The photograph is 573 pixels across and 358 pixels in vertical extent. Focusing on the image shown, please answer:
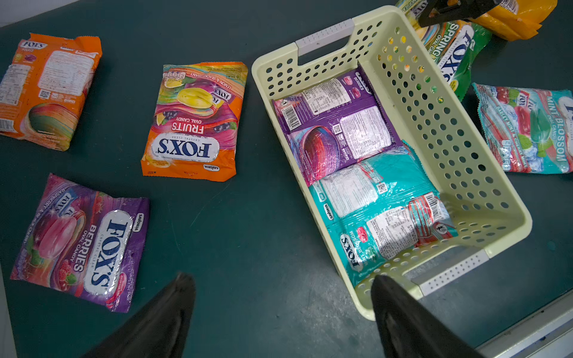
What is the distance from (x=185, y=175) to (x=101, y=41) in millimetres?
272

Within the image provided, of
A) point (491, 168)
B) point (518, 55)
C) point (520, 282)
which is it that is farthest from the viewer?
point (518, 55)

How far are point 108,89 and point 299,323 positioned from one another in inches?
17.32

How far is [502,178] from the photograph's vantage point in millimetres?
218

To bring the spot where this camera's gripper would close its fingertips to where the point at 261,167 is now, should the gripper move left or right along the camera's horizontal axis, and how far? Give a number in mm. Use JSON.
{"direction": "left", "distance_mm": 34}

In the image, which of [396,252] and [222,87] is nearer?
[396,252]

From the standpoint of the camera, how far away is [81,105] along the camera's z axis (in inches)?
12.01

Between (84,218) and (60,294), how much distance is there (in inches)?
4.18

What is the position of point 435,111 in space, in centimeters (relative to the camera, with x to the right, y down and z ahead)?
(19.7, -7.5, 26.0)

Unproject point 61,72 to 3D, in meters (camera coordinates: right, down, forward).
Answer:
(-0.334, -0.143, 0.301)

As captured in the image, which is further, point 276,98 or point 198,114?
point 276,98

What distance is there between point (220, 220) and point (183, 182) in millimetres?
78

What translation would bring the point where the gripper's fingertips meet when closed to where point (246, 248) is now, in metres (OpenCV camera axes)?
(-0.052, 0.048, 0.186)

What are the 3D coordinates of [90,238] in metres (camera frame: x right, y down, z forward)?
(-0.242, 0.077, 0.251)

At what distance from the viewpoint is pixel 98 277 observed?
246mm

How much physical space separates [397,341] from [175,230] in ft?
0.940

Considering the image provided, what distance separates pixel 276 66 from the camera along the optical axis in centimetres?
25.5

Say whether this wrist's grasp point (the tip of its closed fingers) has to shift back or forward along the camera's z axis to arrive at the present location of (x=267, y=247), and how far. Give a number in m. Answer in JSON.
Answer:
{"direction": "forward", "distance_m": 0.187}

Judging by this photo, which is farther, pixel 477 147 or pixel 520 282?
pixel 520 282

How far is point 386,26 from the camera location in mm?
273

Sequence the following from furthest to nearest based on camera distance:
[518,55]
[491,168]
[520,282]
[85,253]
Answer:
[518,55] > [520,282] > [85,253] > [491,168]

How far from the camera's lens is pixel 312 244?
0.929ft

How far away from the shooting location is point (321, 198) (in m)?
0.280

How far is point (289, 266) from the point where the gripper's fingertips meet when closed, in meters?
0.195

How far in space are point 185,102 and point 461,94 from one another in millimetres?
418

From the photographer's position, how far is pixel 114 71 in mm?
328

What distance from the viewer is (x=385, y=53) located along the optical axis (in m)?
0.298
